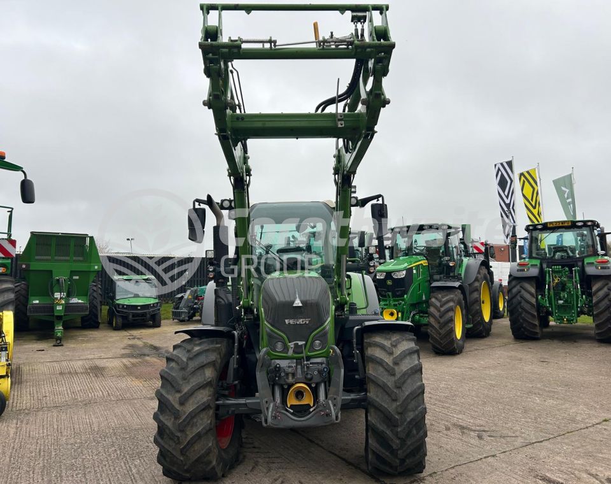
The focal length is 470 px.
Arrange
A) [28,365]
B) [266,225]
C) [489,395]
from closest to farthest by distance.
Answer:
[266,225] < [489,395] < [28,365]

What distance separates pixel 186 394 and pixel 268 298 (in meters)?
0.92

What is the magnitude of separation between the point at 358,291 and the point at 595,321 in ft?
21.4

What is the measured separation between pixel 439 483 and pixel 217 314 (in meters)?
2.62

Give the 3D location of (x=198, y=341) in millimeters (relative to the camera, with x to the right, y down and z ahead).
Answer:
(-867, 800, 3803)

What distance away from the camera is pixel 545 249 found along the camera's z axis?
1045cm

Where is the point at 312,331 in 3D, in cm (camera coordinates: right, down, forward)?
(5, 68, 359)

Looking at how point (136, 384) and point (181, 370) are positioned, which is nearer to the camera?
point (181, 370)

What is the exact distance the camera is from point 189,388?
3.41m

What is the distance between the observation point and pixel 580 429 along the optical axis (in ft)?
15.2

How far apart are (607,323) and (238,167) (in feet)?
27.5

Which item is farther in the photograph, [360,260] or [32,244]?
[32,244]

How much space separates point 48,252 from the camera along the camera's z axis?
39.4 ft

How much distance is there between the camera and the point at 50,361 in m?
8.77

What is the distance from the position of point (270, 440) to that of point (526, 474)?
85.9 inches

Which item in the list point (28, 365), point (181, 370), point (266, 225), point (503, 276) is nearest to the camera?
point (181, 370)

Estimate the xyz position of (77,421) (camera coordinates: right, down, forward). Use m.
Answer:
(-2.47, 1.95, 5.11)

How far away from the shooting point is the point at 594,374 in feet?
22.6

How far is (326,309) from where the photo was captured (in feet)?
12.0

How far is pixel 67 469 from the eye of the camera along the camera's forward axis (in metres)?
3.87

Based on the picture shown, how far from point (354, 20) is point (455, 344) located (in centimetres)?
631

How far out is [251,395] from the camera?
424 cm
